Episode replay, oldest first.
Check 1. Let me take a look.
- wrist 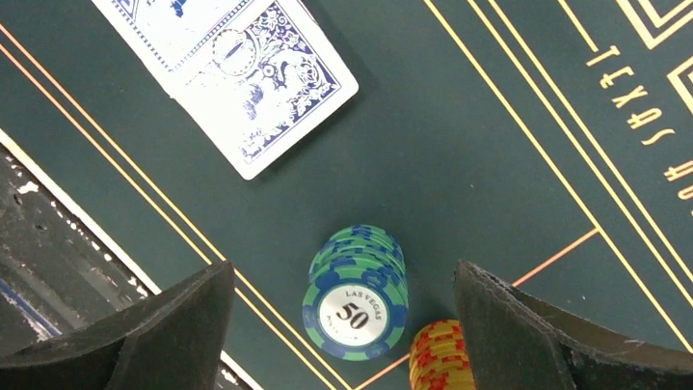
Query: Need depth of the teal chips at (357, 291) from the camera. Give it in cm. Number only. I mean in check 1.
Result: 15.7
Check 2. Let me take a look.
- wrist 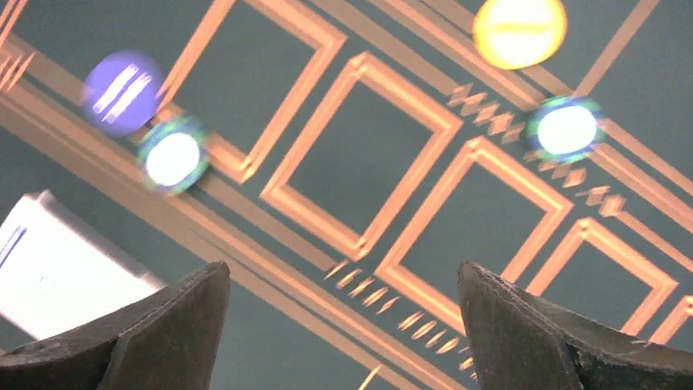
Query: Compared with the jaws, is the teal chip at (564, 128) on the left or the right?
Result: right
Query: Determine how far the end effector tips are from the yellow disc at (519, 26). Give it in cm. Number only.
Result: 21.4
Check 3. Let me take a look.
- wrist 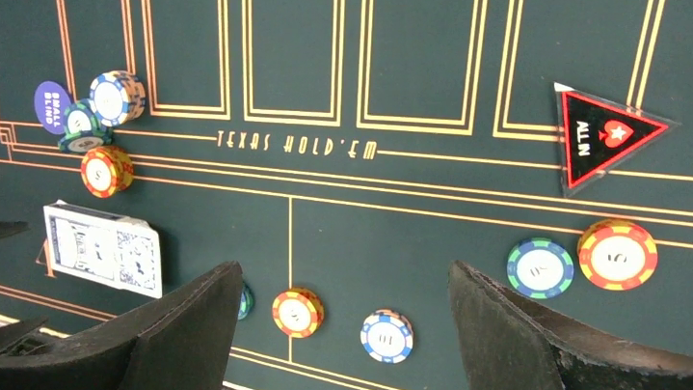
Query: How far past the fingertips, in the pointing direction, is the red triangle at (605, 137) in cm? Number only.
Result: 11.7
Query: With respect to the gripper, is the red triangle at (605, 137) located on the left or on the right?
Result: right
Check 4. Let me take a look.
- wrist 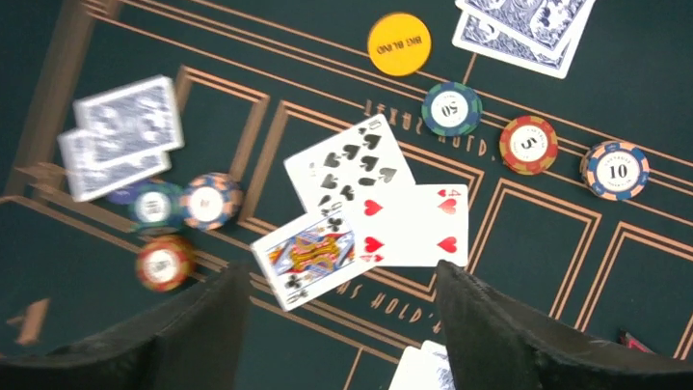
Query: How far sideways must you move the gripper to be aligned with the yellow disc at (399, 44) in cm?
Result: right 4.4
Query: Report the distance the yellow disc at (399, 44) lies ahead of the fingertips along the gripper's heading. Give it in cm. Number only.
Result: 23.7
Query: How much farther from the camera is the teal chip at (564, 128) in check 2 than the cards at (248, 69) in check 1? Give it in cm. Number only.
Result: 8.3
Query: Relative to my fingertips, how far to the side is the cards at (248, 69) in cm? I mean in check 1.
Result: left 3.8
